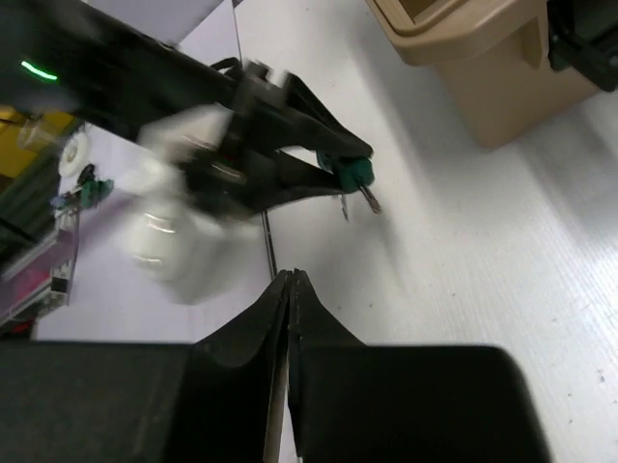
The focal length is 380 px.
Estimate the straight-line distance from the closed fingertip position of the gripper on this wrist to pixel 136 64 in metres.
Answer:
0.13

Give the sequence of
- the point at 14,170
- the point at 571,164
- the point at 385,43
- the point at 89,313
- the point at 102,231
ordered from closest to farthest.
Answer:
the point at 571,164 → the point at 385,43 → the point at 89,313 → the point at 102,231 → the point at 14,170

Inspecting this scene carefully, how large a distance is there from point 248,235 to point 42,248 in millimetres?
894

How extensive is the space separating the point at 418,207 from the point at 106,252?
0.59 m

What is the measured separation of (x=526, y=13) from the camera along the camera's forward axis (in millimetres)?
189

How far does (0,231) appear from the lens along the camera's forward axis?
244.9 centimetres

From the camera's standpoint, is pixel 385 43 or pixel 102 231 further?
pixel 102 231

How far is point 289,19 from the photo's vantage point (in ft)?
1.91

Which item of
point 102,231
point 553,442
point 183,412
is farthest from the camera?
point 102,231

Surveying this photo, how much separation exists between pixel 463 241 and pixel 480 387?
32.2cm

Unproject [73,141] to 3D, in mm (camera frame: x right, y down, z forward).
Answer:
(-603, -246, 960)

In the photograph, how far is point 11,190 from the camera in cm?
344.3

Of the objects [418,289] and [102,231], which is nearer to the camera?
[418,289]

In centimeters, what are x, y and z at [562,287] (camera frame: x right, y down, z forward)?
(18.8, 3.8, 27.8)

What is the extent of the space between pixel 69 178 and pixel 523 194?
971 millimetres

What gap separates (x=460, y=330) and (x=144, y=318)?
1.490 feet

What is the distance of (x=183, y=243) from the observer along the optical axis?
5.46 inches

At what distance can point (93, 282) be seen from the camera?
0.70m

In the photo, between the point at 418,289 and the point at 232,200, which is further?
the point at 418,289

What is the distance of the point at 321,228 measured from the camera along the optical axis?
1.393 ft

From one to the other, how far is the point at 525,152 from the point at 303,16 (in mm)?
403

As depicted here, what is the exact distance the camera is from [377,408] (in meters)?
0.03

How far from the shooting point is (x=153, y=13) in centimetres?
71.7

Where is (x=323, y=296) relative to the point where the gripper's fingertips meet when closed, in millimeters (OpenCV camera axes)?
(21, 45, 246)

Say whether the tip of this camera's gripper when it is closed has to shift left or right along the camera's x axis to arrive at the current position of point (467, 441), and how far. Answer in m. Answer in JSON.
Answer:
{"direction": "right", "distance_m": 0.019}

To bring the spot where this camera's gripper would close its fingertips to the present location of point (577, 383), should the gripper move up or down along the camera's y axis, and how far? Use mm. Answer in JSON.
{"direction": "down", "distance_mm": 84}

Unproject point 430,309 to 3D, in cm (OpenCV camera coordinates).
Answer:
(10.5, 6.3, 32.9)
